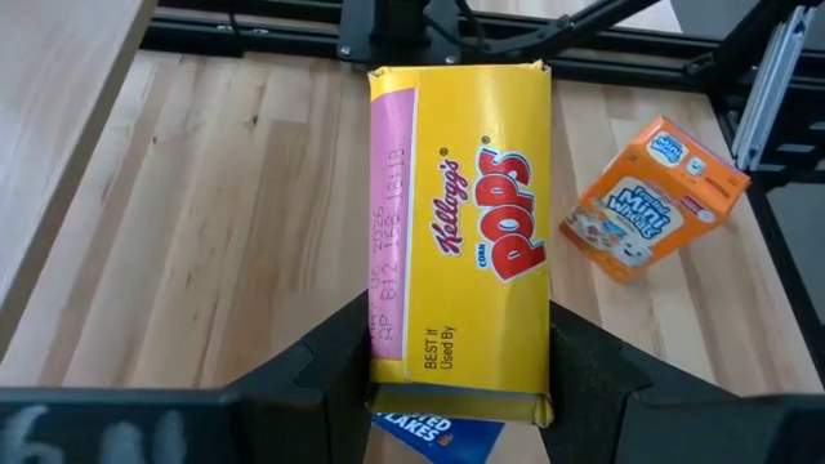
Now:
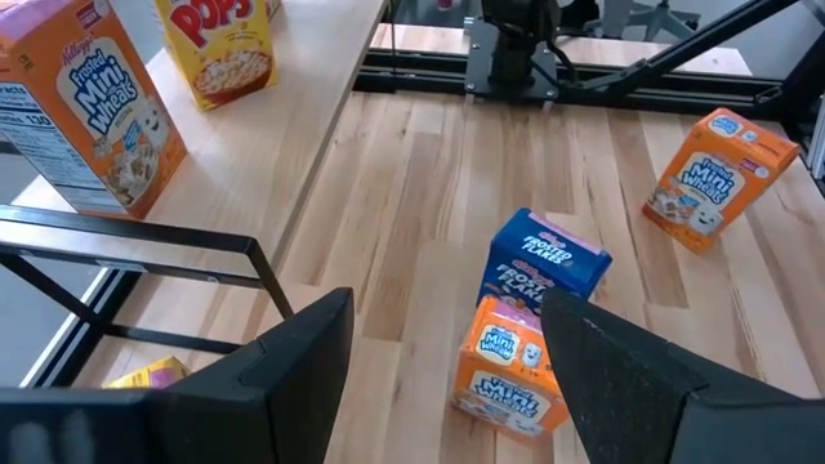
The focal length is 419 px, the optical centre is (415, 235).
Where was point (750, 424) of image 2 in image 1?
on the gripper
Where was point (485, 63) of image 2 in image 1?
[365, 16]
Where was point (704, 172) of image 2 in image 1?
[635, 200]
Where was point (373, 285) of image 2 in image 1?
[210, 372]
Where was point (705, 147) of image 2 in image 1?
[640, 174]
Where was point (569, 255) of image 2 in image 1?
hidden
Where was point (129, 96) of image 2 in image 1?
out of view
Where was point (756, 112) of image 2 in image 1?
[684, 83]
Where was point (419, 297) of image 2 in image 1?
hidden
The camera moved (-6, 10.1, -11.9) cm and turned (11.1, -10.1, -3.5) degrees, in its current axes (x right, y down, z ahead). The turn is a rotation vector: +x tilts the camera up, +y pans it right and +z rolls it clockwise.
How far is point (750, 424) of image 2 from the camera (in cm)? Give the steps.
Match in image 1: it moves with the camera, so can't triangulate
Estimated depth ~ 4.8 cm
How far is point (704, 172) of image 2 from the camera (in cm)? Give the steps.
Match in image 1: (635, 200)
Lens distortion: small
With the camera's turn undone = (635, 200) rotated by (-11.1, 10.1, 3.5) degrees = (741, 300)
Shift in y = 300 - 172 = 128 px
Pixels from centre = 300 - 235 = 65 px
Depth = (focal length * move down - pixels from centre * move ahead) / shift = (419 * 10.1 - 65 * (-11.9)) / 128 = (4231.9 - (-773.5)) / 128 = 5005.4 / 128 = 39.1 cm
